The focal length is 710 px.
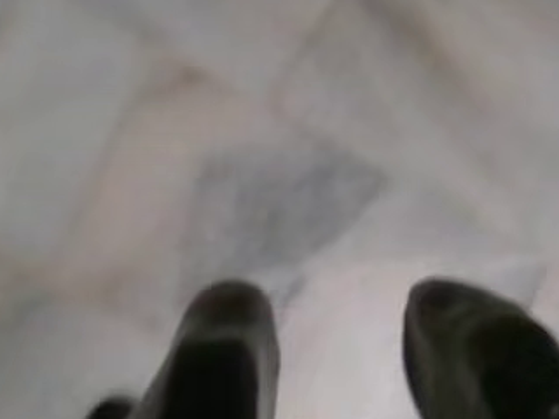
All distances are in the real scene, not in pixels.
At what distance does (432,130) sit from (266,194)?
183mm

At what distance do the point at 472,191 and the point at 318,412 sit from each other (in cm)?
26.9

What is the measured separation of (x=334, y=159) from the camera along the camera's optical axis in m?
0.703

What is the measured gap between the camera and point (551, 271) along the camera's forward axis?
70.4 cm

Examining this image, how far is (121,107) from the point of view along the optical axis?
2.293 feet

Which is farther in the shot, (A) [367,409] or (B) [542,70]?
(B) [542,70]

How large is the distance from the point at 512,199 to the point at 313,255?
213 millimetres

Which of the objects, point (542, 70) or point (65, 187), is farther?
point (542, 70)

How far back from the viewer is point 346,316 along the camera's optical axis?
26.52 inches

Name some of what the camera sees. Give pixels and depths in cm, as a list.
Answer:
- tiled floor (285, 107): 71.1 cm

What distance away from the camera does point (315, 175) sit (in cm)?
69.9

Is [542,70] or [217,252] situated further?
[542,70]

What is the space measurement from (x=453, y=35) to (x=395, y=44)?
0.068 m

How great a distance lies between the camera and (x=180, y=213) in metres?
0.682

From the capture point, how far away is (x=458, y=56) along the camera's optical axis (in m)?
0.755

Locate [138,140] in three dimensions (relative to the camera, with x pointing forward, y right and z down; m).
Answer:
(0.693, -0.138, -0.067)

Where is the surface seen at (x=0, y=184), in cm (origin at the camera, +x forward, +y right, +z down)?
(67.2, -26.8, -2.4)

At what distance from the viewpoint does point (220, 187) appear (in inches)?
27.16
